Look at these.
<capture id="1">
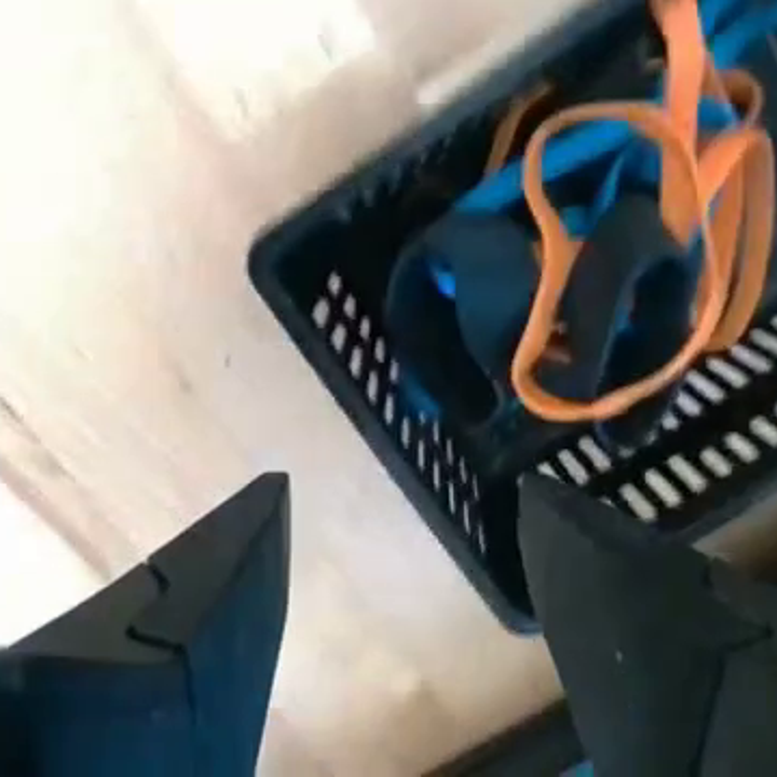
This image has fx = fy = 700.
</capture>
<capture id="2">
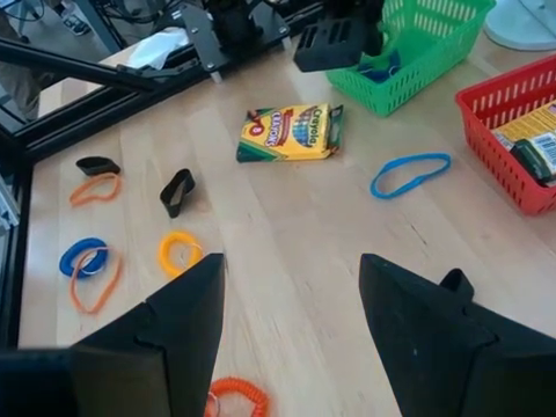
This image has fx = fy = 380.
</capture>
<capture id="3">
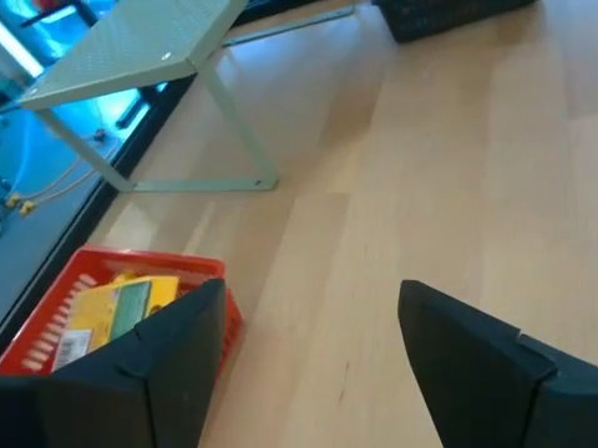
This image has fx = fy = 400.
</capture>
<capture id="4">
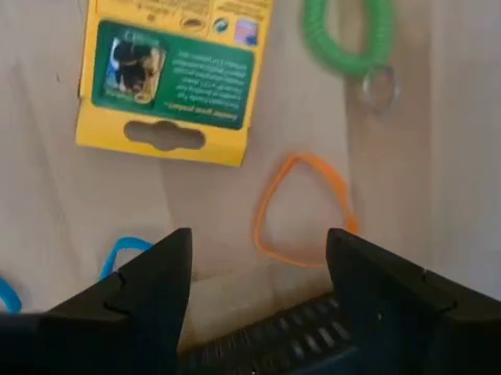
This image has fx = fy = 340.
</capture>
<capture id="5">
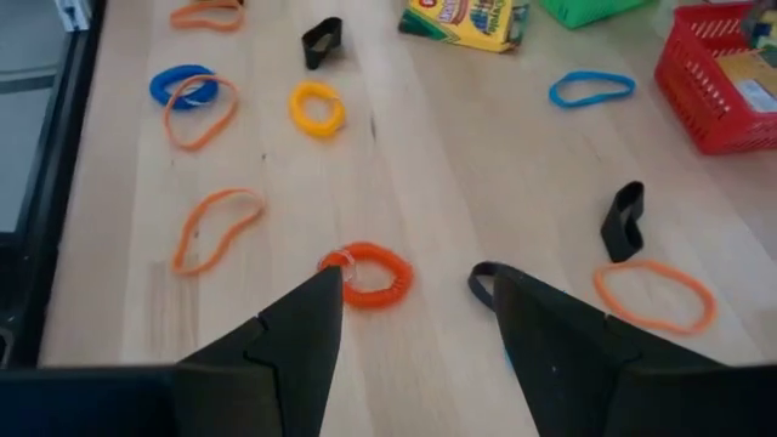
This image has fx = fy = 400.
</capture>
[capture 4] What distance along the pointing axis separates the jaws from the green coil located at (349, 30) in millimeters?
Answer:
76
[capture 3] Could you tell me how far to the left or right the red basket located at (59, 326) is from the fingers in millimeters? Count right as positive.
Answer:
-170
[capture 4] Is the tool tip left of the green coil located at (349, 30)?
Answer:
yes
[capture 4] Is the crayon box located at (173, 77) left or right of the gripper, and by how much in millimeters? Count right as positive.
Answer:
-34
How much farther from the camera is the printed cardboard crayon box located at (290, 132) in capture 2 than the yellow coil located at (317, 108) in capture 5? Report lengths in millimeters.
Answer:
83
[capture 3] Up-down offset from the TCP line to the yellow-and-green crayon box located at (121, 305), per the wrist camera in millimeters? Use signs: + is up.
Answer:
-78
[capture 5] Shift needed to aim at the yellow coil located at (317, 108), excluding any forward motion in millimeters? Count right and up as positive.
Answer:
(-69, 25)
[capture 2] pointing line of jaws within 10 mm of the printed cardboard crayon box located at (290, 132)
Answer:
no
